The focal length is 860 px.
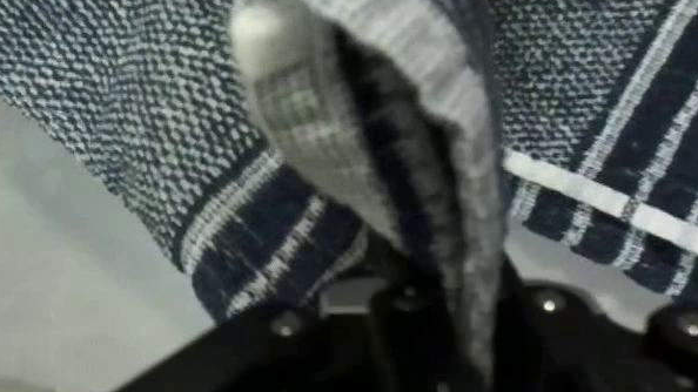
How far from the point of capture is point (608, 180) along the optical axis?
262mm

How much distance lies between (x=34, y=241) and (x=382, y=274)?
0.214 metres

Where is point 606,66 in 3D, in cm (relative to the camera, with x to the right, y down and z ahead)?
(7.6, -3.9, 26.2)

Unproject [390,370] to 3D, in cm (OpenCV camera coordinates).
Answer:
(0.5, 2.1, 10.6)

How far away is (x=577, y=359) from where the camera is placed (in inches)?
4.36

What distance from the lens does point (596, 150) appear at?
263mm

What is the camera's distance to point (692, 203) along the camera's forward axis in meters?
0.258

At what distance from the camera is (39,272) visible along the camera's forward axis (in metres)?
0.327

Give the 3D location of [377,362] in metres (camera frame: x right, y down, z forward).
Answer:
(0.004, 0.021, 0.111)

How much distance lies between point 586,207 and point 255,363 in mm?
176

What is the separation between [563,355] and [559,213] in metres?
0.157

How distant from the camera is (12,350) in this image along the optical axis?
13.30 inches

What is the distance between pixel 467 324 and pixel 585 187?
0.460ft

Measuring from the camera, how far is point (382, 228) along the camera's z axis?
0.464 ft

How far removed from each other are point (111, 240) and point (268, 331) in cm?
21.9

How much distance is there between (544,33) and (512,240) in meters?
0.075

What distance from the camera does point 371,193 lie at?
136 millimetres

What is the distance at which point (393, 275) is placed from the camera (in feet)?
0.474
